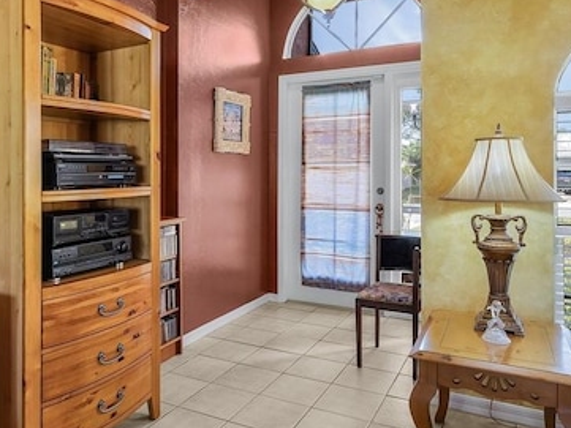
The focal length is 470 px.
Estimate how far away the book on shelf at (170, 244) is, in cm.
296.3
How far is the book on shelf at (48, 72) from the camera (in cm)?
201.6
